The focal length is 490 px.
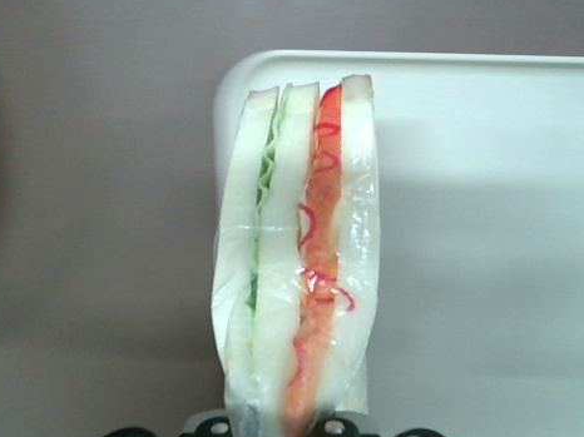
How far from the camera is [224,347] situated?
0.13m

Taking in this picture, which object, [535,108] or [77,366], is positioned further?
[77,366]

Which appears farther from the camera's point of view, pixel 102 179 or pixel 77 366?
pixel 77 366

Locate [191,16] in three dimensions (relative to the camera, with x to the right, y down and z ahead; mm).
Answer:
(-53, -108, 267)

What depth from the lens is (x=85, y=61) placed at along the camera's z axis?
0.28 m

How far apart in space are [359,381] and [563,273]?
0.20 meters

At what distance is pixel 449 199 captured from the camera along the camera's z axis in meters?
0.27

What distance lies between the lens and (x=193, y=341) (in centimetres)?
31.5

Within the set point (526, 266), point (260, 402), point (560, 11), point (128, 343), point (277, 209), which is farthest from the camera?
point (128, 343)

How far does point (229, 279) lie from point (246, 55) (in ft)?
0.55

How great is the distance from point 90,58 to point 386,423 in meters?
0.28

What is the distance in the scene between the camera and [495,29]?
25.1 cm

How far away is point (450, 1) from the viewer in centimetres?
25.1

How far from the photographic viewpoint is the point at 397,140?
0.881 ft

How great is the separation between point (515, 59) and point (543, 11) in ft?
0.09

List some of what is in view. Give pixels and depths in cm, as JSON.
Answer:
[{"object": "sandwich", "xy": [300, 278], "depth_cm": 13.3}, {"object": "cream tray", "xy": [525, 253], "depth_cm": 27.6}]

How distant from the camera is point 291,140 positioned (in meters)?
0.16

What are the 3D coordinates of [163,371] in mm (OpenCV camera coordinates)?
(-84, 101, 322)
